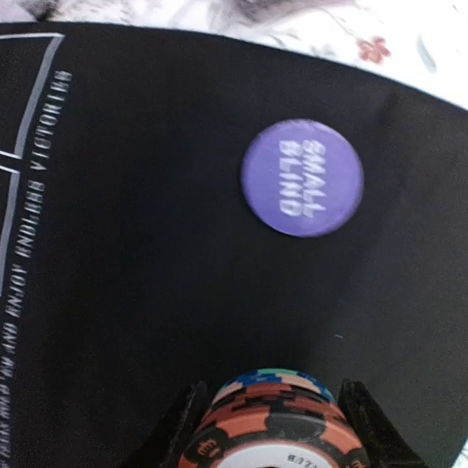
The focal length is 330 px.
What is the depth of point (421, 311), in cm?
12.6
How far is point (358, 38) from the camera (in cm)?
14.2
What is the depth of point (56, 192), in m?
0.14
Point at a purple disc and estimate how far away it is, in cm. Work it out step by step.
Position in the image: (302, 170)
Edges: (242, 178), (363, 178)
Apparent size = 363 - 242 = 121 px
Real size ≈ 4.8 cm
Depth = focal length * real size / apparent size = 330 * 4.8 / 121 = 13.1 cm
